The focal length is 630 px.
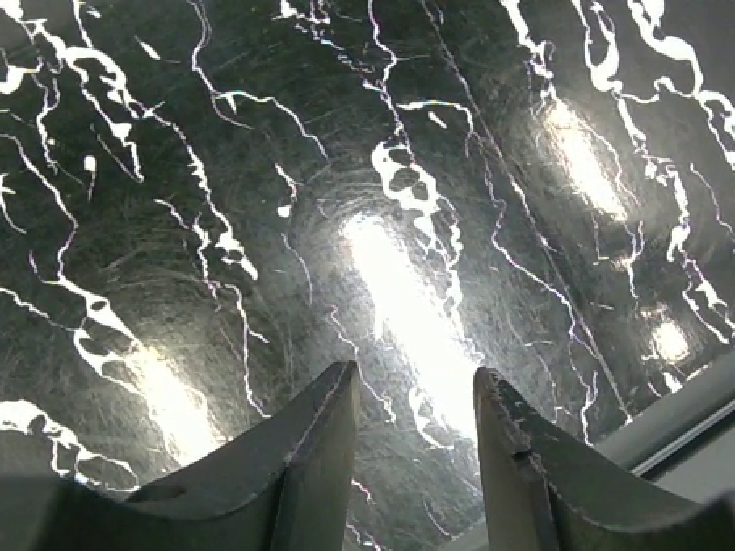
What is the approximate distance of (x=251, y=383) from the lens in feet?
1.04

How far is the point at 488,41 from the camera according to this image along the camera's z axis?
1.076 feet

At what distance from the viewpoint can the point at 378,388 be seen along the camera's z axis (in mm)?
326

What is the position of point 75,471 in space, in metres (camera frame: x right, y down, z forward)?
(-0.138, 0.093, 0.307)

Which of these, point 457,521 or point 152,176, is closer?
point 152,176

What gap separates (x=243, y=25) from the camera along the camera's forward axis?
1.020ft

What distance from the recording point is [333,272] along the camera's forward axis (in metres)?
0.32

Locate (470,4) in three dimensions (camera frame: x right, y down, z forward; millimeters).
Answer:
(54, -140, 326)

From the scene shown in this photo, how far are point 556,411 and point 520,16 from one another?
0.700 feet

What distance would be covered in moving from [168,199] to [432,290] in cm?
13.6

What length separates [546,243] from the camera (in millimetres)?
336

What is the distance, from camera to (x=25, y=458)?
0.30m

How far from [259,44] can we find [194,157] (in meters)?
0.06

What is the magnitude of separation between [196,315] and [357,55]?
0.15 m

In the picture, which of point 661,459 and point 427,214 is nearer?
point 427,214

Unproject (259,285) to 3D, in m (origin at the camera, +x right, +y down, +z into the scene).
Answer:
(-0.053, 0.005, 0.316)

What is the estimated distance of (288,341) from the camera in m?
0.32

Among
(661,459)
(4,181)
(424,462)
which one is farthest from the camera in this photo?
(661,459)

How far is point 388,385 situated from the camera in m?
0.33

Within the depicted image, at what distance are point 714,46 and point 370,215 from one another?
0.730 ft

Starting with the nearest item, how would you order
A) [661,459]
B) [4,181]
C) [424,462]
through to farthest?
[4,181] < [424,462] < [661,459]

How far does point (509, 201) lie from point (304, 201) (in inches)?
4.24
